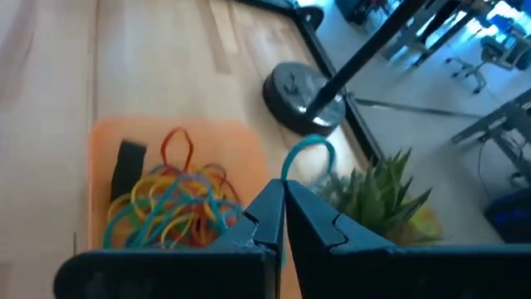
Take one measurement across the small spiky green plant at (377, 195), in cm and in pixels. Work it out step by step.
True span ≈ 5.1 cm
Endpoints: (365, 173), (396, 231)
Apparent span = √((396 − 365)² + (231 − 173)²) = 66 px
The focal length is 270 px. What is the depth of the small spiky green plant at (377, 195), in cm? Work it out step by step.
Depth = focal length × true span / apparent span = 270 × 5.1 / 66 = 20.9 cm
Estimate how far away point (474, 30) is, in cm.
353.6
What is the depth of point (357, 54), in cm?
35.7
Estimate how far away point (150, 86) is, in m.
0.307
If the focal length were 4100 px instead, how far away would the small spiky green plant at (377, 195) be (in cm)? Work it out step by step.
Depth = focal length × true span / apparent span = 4100 × 5.1 / 66 = 316.8 cm
